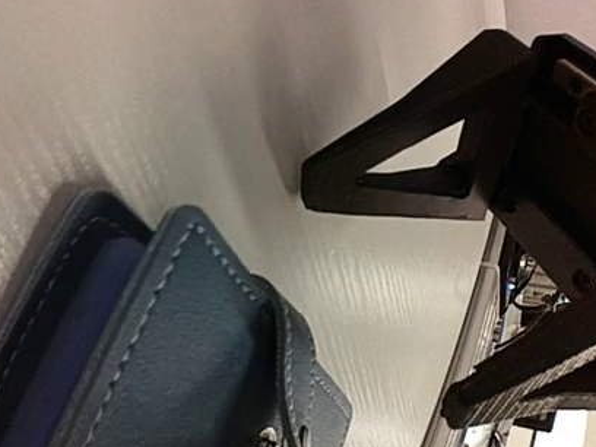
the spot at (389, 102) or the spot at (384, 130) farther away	the spot at (389, 102)
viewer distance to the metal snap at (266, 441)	9 cm
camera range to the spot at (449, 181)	16 cm
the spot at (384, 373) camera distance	22 cm
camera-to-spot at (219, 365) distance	8 cm
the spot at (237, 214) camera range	12 cm
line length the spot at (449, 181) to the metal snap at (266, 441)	11 cm
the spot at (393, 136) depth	13 cm
